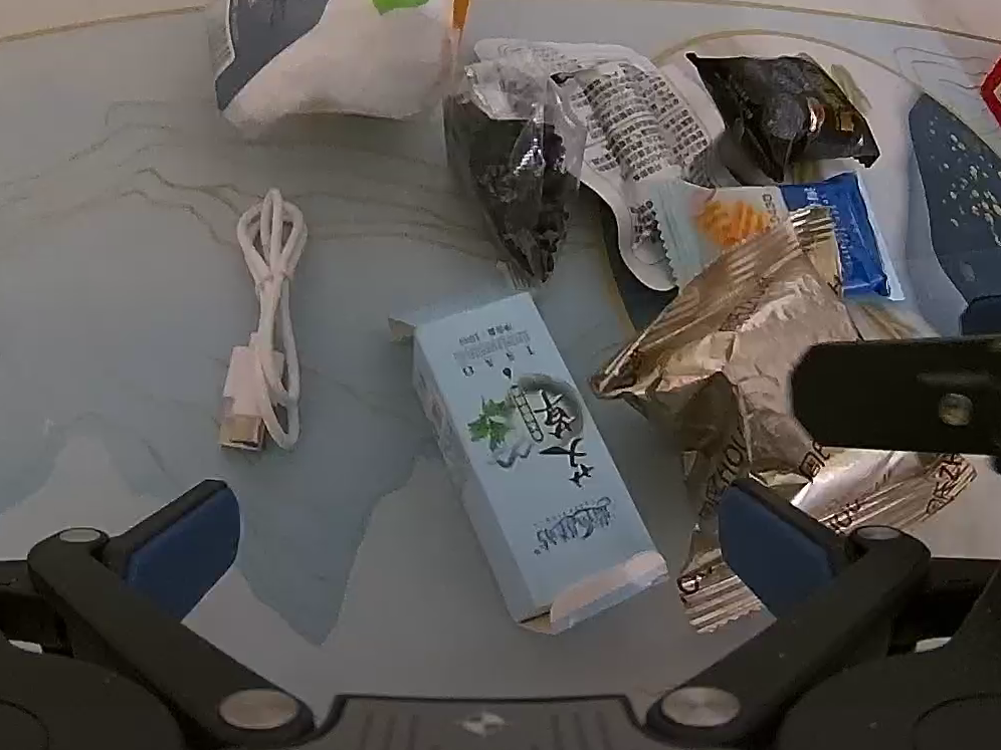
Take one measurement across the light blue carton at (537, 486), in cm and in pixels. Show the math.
Real size ≈ 7.5 cm
Endpoints: (452, 312), (599, 612)
Size in pixels = sqrt((599 - 452)^2 + (612 - 312)^2) = 334 px
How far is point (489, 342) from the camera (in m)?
0.173
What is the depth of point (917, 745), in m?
0.048
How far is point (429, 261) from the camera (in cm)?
22.0
